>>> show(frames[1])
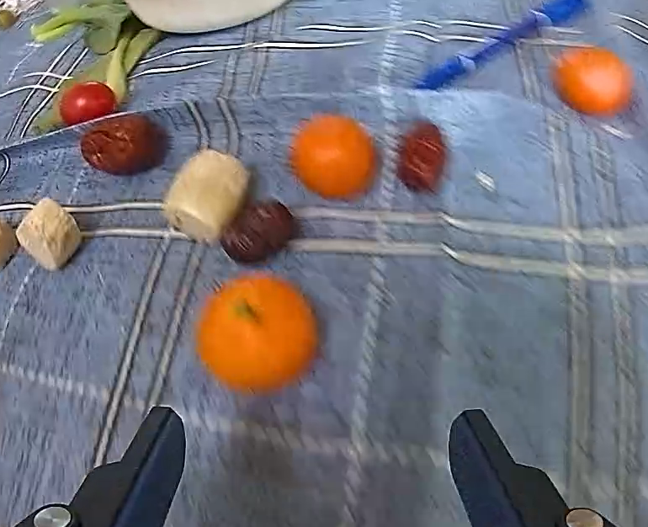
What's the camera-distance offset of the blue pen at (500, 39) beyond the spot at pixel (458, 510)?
Close to 105 millimetres.
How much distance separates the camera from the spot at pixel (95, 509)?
The spot at pixel (95, 509) sits about 74 millimetres away.
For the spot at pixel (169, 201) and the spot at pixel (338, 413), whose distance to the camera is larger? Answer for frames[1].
Farther: the spot at pixel (169, 201)
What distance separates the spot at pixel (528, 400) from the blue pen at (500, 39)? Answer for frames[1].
Looks like 180 millimetres.
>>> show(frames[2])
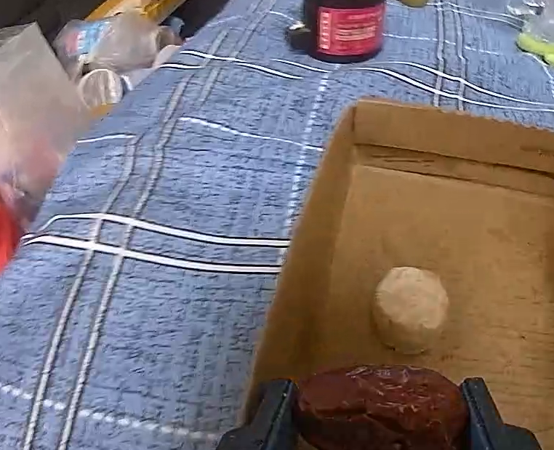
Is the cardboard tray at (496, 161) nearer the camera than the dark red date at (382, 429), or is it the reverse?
the dark red date
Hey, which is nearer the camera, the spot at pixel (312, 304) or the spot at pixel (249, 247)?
The spot at pixel (312, 304).
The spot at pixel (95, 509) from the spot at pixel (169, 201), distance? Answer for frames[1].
Somewhere around 133 millimetres.
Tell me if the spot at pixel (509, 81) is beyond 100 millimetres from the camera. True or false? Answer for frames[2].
true
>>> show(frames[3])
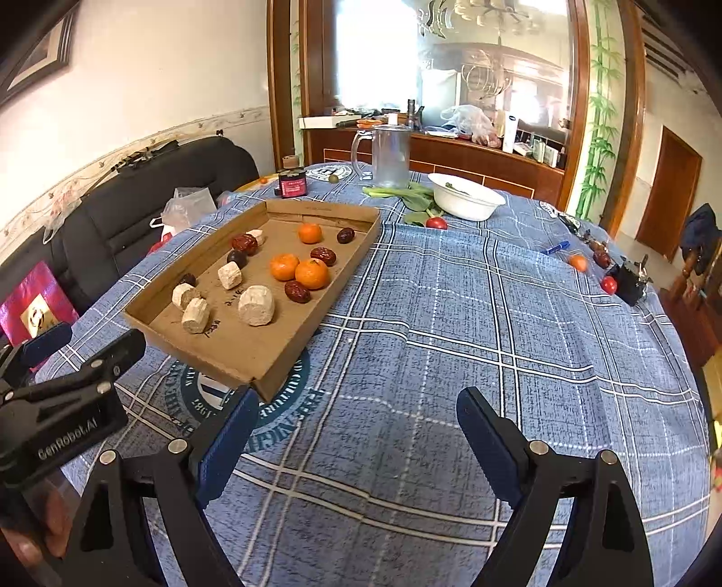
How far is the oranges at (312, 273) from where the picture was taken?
It's 281 millimetres away.
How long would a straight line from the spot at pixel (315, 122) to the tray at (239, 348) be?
About 1238 millimetres, straight-line.
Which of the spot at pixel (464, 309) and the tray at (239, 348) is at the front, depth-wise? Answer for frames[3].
The tray at (239, 348) is in front.
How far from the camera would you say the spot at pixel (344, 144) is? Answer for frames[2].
Its depth is about 191 millimetres.
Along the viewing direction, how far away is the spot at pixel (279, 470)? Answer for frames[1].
144 millimetres from the camera.
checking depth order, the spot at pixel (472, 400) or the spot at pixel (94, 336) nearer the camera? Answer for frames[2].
Going with the spot at pixel (472, 400).
